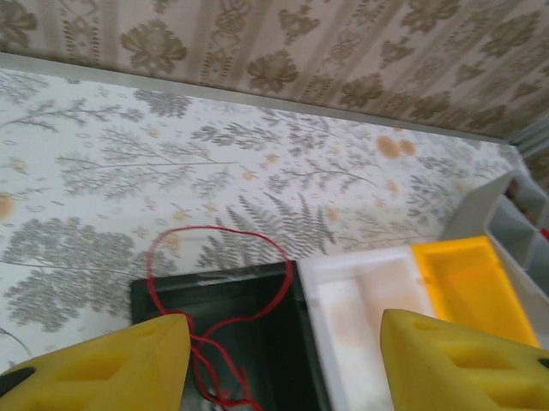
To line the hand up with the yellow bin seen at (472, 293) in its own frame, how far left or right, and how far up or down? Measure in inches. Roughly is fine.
right 8 in; down 7 in
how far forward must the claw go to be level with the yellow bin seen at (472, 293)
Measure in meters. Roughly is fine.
0.22 m
